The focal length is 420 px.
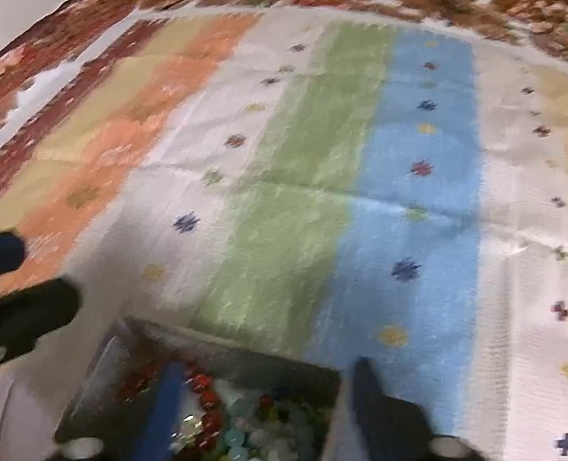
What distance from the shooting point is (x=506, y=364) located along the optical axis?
0.838 feet

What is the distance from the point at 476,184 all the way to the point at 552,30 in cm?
56.4

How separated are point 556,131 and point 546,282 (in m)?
0.23

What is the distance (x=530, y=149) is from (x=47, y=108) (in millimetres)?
653

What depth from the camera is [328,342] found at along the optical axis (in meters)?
0.28

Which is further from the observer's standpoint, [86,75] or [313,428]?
[86,75]

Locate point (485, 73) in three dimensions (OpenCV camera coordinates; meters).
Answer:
(0.286, -0.230, 0.513)

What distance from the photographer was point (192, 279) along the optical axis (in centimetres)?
32.7

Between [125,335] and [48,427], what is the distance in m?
0.10

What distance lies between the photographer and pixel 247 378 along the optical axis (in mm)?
244

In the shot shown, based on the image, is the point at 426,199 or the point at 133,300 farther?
the point at 426,199

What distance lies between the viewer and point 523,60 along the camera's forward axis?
0.54m

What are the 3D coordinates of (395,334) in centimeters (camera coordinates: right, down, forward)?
(8.0, 7.3, 28.3)

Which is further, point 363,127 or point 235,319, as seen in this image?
point 363,127

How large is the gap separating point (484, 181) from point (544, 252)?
3.63 inches

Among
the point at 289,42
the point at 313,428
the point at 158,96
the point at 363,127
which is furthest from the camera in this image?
the point at 289,42

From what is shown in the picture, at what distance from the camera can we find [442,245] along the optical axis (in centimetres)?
33.0

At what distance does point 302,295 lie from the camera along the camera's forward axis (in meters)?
0.31

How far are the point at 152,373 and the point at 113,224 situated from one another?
0.534 ft

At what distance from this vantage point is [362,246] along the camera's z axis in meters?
0.34

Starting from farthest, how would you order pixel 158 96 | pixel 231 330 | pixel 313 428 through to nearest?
pixel 158 96
pixel 231 330
pixel 313 428

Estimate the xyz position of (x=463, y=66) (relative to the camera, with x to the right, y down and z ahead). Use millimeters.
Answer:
(256, -239, 523)

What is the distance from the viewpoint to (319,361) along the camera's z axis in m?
0.28
